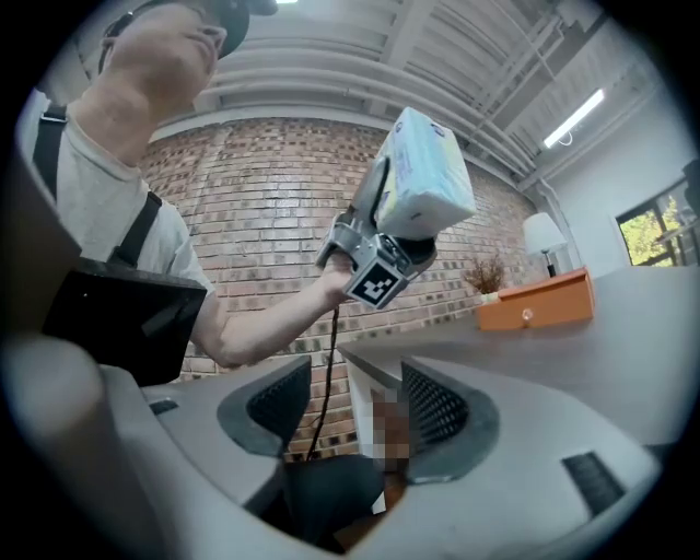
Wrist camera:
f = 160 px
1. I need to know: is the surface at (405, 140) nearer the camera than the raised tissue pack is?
No.
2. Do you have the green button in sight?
No.
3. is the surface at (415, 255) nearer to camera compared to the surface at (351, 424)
Yes.
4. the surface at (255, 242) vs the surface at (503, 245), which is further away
When the surface at (255, 242) and the surface at (503, 245) are compared by camera distance, the farther is the surface at (503, 245).
